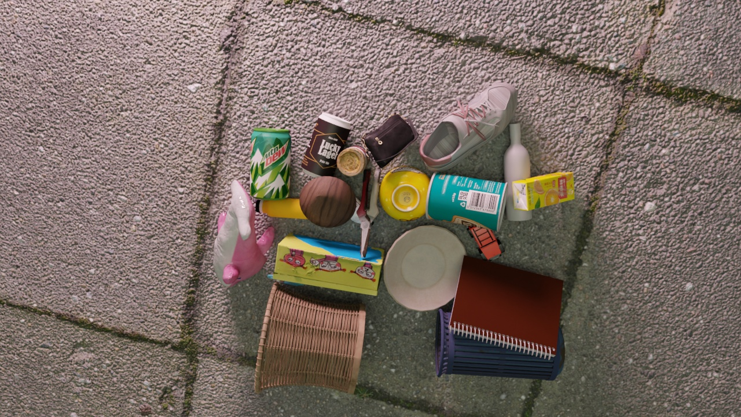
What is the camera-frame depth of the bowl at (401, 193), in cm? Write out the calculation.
Opposite edges: (403, 166), (403, 221)
Physical size across the line of sight ≈ 11.5 cm
Size in the image = 221 − 166 = 55 px
Focal length ≈ 530 px
Depth = focal length × physical size / size in the image = 530 × 11.5 / 55 = 110.8 cm
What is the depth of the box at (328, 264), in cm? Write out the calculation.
Opposite edges: (276, 256), (380, 272)
Physical size across the line of sight ≈ 22.4 cm
Size in the image = √((380 − 276)² + (272 − 256)²) = 105 px
Depth = focal length × physical size / size in the image = 530 × 22.4 / 105 = 113.1 cm
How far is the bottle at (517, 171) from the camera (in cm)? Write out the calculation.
Opposite edges: (516, 123), (518, 221)
Physical size across the line of sight ≈ 20.0 cm
Size in the image = √((518 − 516)² + (221 − 123)²) = 98 px
Depth = focal length × physical size / size in the image = 530 × 20.0 / 98 = 108.2 cm
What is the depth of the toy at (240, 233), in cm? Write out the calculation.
Opposite edges: (236, 180), (225, 286)
Physical size across the line of sight ≈ 22.6 cm
Size in the image = √((236 − 225)² + (286 − 180)²) = 107 px
Depth = focal length × physical size / size in the image = 530 × 22.6 / 107 = 111.9 cm
